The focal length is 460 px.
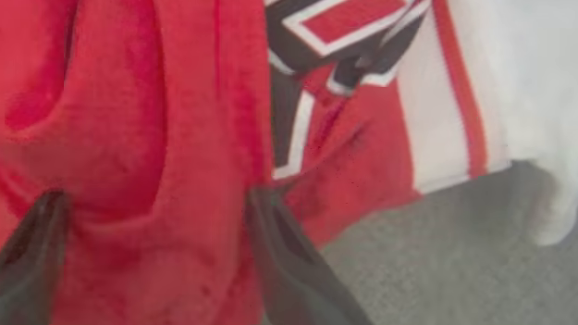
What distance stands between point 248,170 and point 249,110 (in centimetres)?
1.4

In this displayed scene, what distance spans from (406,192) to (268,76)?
0.04m

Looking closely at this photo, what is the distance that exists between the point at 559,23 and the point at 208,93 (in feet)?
0.30

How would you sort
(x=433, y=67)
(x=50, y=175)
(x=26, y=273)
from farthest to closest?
1. (x=433, y=67)
2. (x=50, y=175)
3. (x=26, y=273)

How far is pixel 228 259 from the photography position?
10.6cm

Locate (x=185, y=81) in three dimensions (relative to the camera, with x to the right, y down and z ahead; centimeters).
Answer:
(-2.3, -1.8, 9.9)

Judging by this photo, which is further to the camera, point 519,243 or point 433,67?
point 519,243

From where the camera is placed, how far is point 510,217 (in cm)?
16.1

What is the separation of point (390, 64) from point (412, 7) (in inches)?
0.49

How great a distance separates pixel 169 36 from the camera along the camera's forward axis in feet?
0.32

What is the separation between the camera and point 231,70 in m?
0.10

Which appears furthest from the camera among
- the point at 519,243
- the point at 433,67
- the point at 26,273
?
the point at 519,243

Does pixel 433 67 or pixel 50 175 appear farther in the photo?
pixel 433 67

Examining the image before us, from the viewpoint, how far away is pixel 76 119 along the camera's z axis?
0.290 feet

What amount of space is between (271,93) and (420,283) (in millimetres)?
75

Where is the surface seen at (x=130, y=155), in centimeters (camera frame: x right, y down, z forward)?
(-3.5, -0.2, 9.6)

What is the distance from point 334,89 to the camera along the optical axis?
0.364 ft

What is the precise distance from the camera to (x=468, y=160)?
0.12m

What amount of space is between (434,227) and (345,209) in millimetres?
40

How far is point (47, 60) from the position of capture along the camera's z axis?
0.09 m

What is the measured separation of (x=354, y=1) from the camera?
10.2cm

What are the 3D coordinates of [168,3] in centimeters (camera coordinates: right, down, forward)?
(-2.7, -3.6, 9.8)

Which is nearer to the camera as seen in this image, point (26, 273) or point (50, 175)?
point (26, 273)
